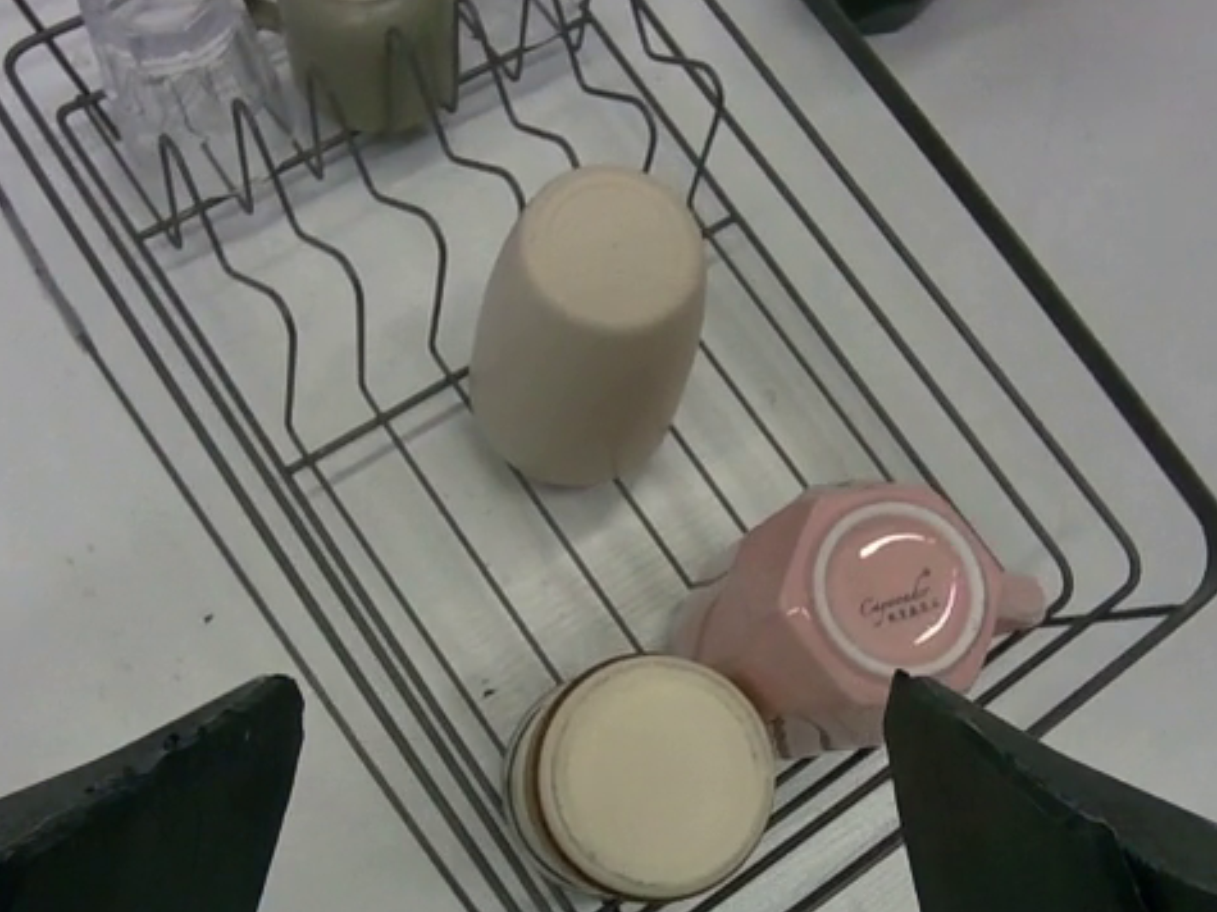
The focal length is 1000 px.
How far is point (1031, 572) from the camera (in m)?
0.415
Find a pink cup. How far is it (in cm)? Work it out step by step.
Pixel: (864, 585)
Opposite edges: (763, 714), (955, 512)
Size in pixels = sqrt((955 - 763)^2 + (714 - 512)^2) = 279 px
True size ≈ 7.7 cm
Depth = focal length * true size / size in pixels = 1000 * 7.7 / 279 = 27.6 cm
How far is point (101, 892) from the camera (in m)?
0.095
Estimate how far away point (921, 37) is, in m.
0.467
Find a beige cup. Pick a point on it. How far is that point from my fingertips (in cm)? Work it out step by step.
Where the fingertips would meet: at (583, 739), depth ≈ 14.8 cm
Beige cup: at (590, 311), depth ≈ 27.3 cm
Forward = object depth - fingertip depth = 27.3 - 14.8 = 12.5 cm
Right of the fingertips ≈ -0.5 cm
Down from the fingertips ≈ -9.6 cm
Total distance = sqrt(forward^2 + right^2 + down^2) = sqrt(12.5^2 + (-0.5)^2 + (-9.6)^2) = 15.8 cm
